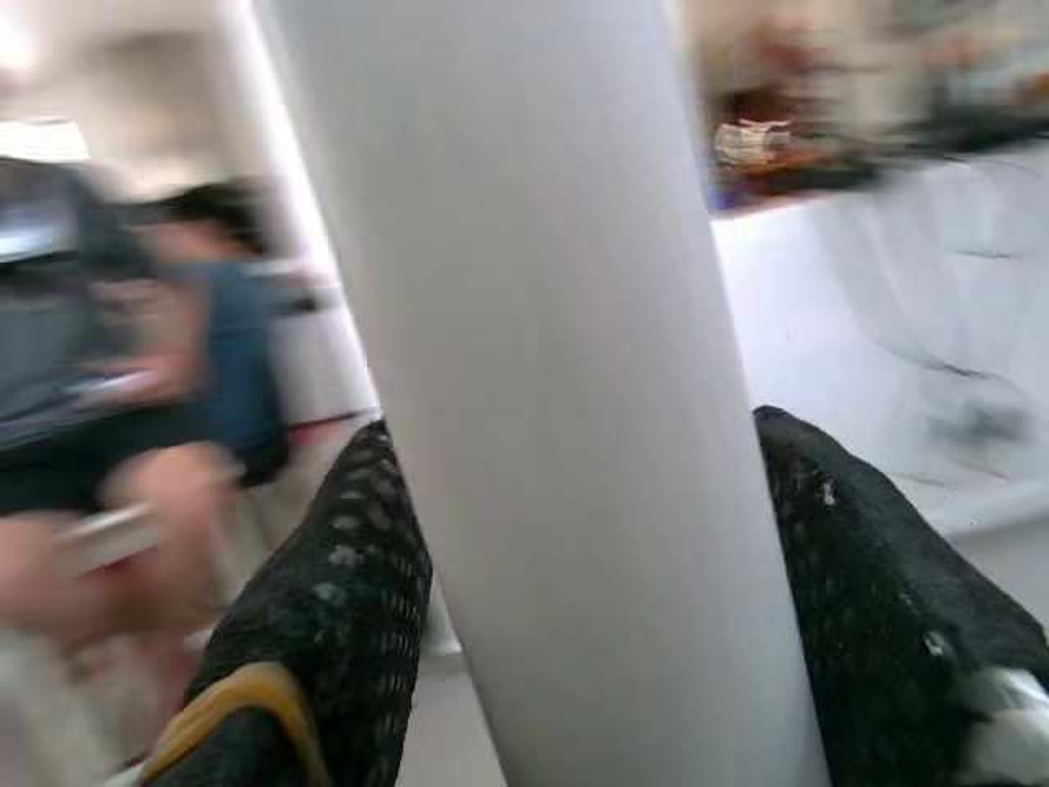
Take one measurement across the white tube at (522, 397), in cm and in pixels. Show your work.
Actual span ≈ 3.3 cm
Endpoints: (390, 425), (737, 352)
Apparent span = sqrt((737 - 390)^2 + (425 - 352)^2) = 355 px
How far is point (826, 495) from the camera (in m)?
0.070
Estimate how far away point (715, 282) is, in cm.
6.0
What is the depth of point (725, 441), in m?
0.060
